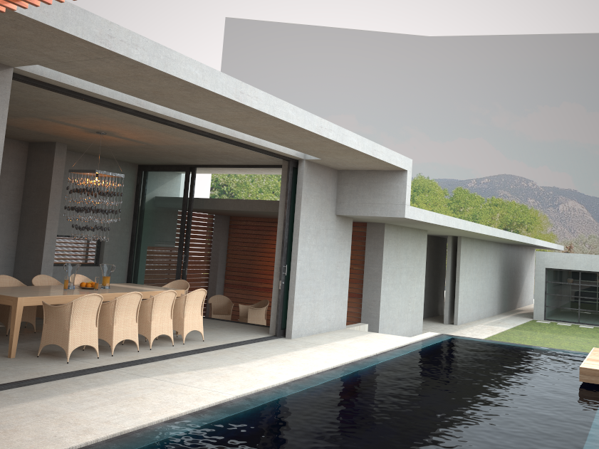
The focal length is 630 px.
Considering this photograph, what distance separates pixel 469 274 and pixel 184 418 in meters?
17.7

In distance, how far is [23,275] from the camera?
1189 centimetres

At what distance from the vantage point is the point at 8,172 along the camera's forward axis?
38.7 ft

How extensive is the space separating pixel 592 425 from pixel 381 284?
8.47 meters

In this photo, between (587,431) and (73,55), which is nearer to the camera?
(73,55)

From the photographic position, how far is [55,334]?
826 centimetres

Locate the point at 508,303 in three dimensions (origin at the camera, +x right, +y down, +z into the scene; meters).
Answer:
(9.49, 3.58, 28.63)

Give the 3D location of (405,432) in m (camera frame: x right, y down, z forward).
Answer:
(1.02, 1.98, 6.14)

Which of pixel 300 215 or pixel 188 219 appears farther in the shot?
pixel 188 219

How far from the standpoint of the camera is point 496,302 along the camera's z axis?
87.0 ft

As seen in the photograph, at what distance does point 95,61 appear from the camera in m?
5.87

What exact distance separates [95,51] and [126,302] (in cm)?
430

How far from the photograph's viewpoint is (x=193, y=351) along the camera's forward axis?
9493mm

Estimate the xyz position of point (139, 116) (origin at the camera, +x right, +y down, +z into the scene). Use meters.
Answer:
(-2.09, -1.42, 8.26)

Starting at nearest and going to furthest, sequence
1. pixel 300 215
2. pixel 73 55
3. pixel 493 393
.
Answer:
pixel 73 55, pixel 493 393, pixel 300 215

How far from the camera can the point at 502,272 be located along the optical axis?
27.4 m

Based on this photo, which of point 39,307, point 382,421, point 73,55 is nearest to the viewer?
point 73,55

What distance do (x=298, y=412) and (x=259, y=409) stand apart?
1.33 ft

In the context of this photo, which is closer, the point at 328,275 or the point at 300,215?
the point at 300,215

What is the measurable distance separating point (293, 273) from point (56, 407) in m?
5.83

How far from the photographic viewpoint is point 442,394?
784cm

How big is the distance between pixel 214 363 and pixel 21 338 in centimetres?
310

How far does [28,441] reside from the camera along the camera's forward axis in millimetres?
5224
